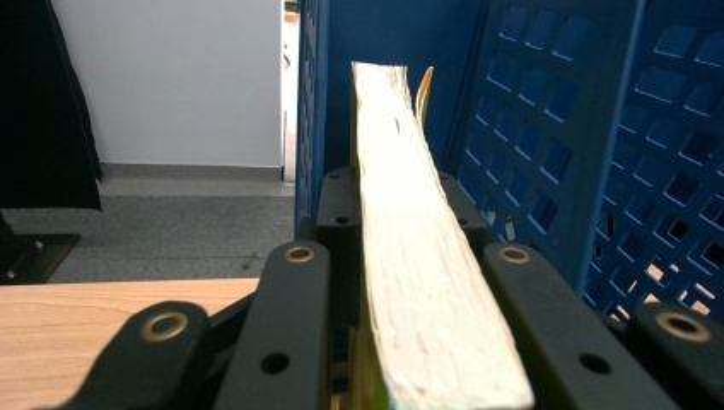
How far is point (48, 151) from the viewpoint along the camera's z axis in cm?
103.1

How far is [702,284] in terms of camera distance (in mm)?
153

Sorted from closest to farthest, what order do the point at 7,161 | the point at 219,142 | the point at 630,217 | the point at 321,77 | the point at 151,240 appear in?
1. the point at 321,77
2. the point at 630,217
3. the point at 7,161
4. the point at 151,240
5. the point at 219,142

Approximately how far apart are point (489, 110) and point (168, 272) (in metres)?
1.191

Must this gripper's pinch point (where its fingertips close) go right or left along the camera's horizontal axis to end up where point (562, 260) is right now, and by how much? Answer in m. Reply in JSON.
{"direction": "right", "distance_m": 0.052}

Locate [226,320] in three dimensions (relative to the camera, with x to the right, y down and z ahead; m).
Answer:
(-0.026, 0.022, 0.070)

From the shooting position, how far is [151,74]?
4.489ft

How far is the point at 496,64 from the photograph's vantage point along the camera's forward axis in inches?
6.44

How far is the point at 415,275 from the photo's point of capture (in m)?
0.069

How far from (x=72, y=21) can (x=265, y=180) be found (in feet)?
2.798

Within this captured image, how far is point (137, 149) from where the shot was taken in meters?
1.494

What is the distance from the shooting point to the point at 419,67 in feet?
0.597

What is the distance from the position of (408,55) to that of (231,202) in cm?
142.8

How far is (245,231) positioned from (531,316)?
1.357 metres

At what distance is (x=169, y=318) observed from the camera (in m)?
0.061

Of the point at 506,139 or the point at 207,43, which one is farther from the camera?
the point at 207,43

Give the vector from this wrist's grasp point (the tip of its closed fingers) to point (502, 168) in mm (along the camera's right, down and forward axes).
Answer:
(55, -11, 48)

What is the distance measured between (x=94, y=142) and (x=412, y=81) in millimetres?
1680

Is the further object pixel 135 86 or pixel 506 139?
pixel 135 86

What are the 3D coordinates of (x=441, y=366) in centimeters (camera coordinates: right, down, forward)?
(1.2, 2.4, 5.5)

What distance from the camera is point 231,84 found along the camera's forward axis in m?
1.425

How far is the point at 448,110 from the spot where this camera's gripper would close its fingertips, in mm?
104

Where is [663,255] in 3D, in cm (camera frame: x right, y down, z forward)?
(13.8, 2.3, 16.8)

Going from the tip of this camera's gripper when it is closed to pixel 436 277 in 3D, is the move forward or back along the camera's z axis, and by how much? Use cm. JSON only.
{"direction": "back", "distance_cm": 3.9}

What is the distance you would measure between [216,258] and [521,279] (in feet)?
4.107

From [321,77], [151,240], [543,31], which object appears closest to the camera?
[321,77]

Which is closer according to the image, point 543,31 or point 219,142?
point 543,31
